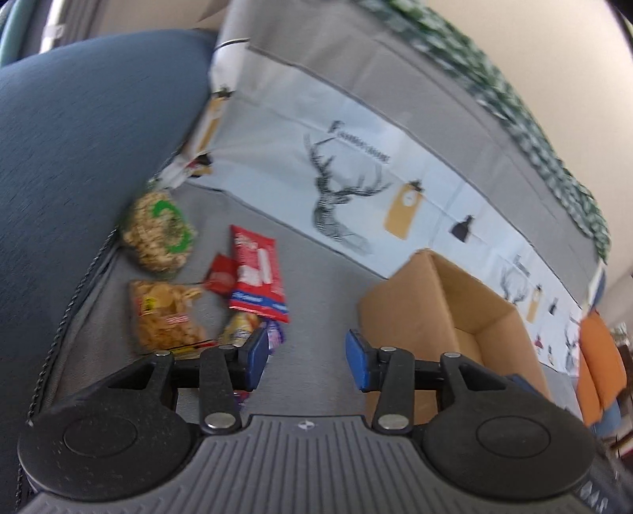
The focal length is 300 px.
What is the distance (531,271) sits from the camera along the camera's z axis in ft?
2.38

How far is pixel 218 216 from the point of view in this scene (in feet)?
1.24

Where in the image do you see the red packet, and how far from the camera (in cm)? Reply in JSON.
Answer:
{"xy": [257, 275], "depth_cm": 32.2}

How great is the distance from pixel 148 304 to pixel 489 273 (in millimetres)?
767

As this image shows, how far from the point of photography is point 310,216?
1.643 ft

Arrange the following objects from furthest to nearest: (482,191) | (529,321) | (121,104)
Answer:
(529,321) > (482,191) > (121,104)

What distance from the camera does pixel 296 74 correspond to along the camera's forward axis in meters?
0.44

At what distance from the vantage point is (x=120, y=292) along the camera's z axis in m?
0.24

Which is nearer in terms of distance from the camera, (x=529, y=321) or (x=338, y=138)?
(x=338, y=138)

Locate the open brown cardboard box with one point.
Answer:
(454,305)

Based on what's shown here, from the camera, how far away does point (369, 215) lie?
0.57m

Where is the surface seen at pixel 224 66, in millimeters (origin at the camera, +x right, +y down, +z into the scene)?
(-125, -294, 354)

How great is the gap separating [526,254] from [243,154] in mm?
810

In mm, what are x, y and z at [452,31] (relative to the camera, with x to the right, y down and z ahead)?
(352, -571, 486)

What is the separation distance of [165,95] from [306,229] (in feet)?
0.97

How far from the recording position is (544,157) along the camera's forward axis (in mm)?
561

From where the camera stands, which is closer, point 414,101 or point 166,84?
point 166,84

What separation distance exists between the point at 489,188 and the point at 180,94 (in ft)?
2.20

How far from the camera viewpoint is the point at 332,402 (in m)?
0.29
